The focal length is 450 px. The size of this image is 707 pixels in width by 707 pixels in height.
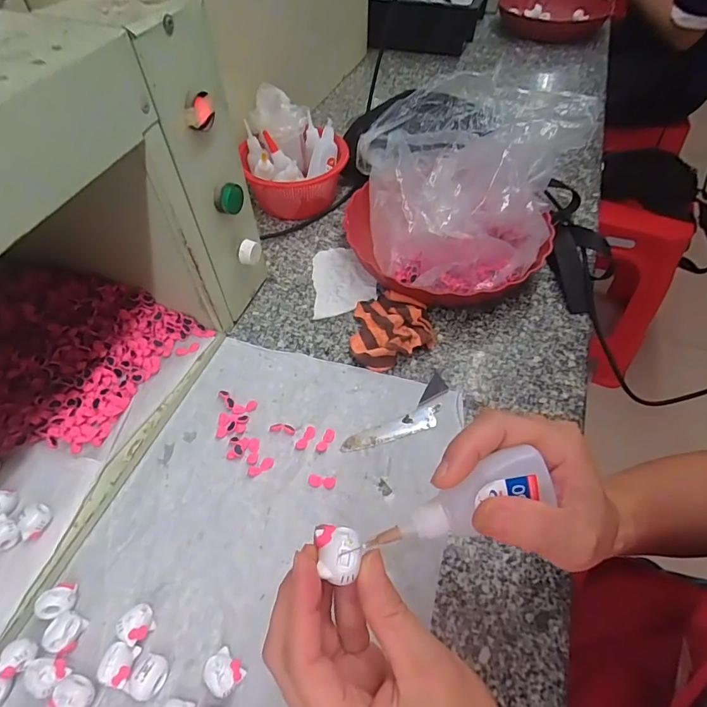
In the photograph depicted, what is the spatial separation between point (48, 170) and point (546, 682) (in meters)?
0.462

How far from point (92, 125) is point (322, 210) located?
1.280 ft

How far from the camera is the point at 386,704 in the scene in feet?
0.605

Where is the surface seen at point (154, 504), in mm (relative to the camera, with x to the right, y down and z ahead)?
(-174, 132, 391)

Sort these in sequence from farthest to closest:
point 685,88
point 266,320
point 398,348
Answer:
point 685,88 > point 266,320 > point 398,348

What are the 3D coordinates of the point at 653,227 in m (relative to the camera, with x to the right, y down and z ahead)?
(0.678, -0.284, 1.012)

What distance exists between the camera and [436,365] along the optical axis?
478mm

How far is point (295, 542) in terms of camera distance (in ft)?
1.208

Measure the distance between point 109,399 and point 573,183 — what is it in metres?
0.685

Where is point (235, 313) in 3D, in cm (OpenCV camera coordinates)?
(-13.5, -4.5, 51.2)

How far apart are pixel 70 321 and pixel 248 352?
18.4 centimetres

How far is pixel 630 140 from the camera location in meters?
1.275

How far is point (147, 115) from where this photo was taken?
31.9cm

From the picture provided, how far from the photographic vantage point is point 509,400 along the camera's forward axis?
0.450 m

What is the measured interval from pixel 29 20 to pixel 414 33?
93.7 cm

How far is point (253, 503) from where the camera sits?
0.390m

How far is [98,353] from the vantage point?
45.1 centimetres

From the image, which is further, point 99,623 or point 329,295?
point 329,295

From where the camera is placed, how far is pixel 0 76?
24.0 cm

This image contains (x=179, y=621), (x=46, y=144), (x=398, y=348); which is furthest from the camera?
(x=398, y=348)

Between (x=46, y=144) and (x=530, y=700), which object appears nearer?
(x=46, y=144)

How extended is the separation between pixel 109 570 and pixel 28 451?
13.5 cm

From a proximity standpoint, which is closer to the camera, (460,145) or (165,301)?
(165,301)
